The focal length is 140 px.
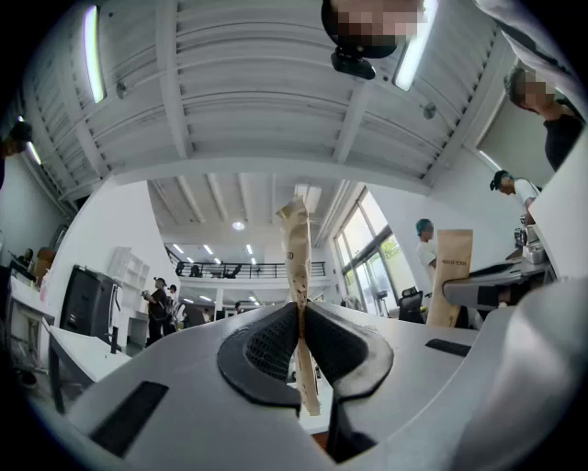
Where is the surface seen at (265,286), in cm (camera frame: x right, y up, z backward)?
(-132.3, -222.0, -564.0)

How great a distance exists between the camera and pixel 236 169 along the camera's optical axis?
137.7cm

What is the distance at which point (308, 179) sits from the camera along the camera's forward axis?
5147 mm

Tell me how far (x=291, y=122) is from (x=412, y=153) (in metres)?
1.756

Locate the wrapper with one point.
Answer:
(297, 248)

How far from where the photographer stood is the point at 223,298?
5687 mm

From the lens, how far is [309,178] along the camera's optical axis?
510.8 cm

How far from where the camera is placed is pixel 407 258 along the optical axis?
2350 millimetres

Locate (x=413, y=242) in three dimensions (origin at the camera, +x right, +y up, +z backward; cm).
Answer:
(226.5, -15.2, -222.8)

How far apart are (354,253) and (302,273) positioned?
5317 millimetres

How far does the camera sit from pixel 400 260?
290.6cm

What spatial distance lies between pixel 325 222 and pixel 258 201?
3056 mm

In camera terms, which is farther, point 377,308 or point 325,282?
point 325,282

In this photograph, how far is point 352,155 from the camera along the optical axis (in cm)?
159.9

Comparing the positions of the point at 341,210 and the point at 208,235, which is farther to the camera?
the point at 208,235

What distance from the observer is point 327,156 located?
1542mm

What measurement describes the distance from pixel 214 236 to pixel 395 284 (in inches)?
290.82

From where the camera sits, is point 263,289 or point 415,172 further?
point 263,289
